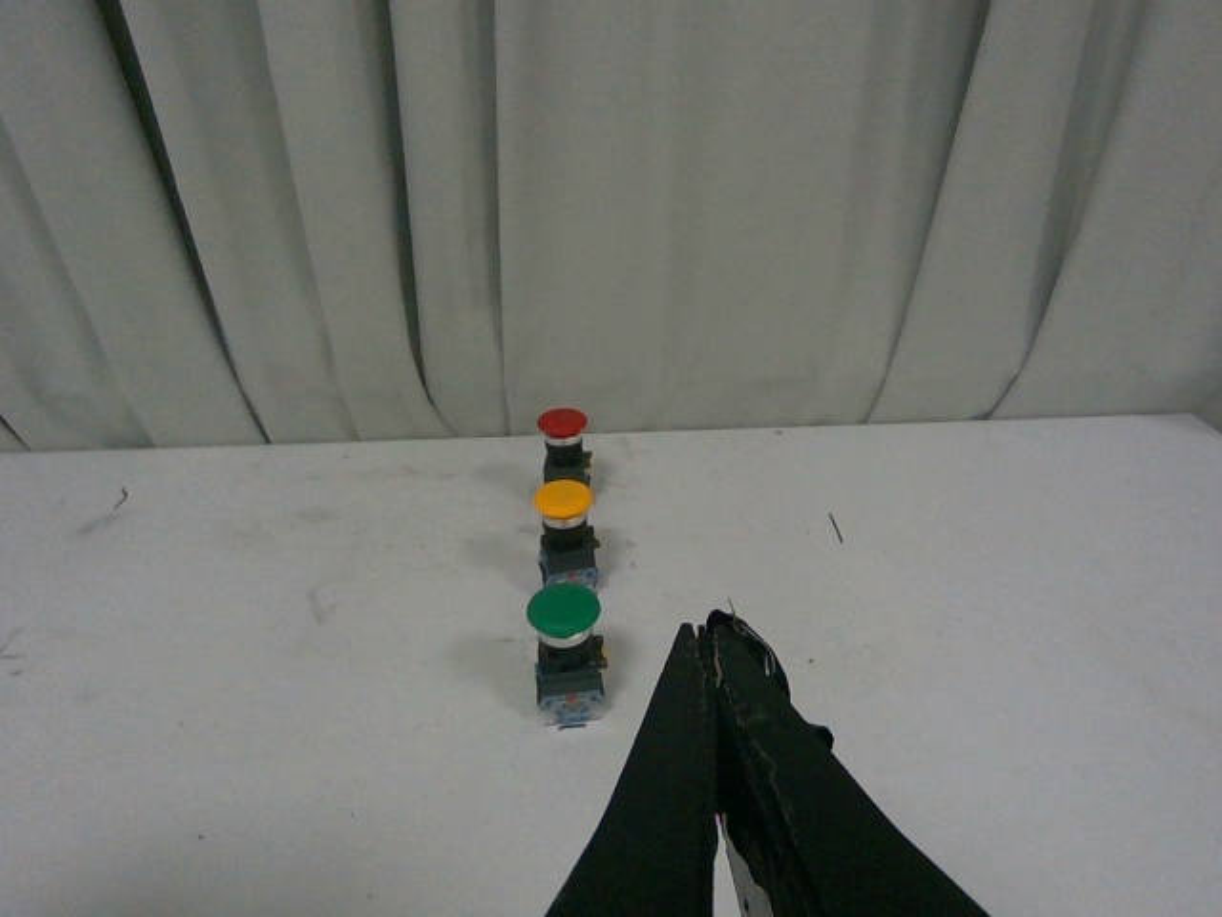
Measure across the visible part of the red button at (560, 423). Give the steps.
Physical span ≈ 3.7 cm
Edges: (537, 423), (587, 423)
Span in the image = 587 - 537 = 50 px
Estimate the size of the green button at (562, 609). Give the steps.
Physical span ≈ 3.6 cm
Edges: (531, 622), (597, 596)
Span in the image = sqrt((597 - 531)^2 + (622 - 596)^2) = 71 px
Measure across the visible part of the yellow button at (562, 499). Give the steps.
Physical span ≈ 3.5 cm
Edges: (535, 499), (590, 499)
Span in the image = 590 - 535 = 55 px
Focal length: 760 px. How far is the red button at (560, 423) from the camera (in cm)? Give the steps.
Depth = focal length * physical span / span in the image = 760 * 3.7 / 50 = 56.2 cm
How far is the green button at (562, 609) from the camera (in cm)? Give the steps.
Depth = focal length * physical span / span in the image = 760 * 3.6 / 71 = 38.5 cm
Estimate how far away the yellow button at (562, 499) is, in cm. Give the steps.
Depth = focal length * physical span / span in the image = 760 * 3.5 / 55 = 48.4 cm
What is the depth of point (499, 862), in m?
0.352
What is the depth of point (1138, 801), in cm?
37.0
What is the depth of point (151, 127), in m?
0.552
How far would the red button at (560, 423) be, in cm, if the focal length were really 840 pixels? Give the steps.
Depth = focal length * physical span / span in the image = 840 * 3.7 / 50 = 62.2 cm
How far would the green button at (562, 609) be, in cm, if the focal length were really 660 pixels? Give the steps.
Depth = focal length * physical span / span in the image = 660 * 3.6 / 71 = 33.5 cm
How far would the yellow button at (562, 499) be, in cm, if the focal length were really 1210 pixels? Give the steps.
Depth = focal length * physical span / span in the image = 1210 * 3.5 / 55 = 77.0 cm
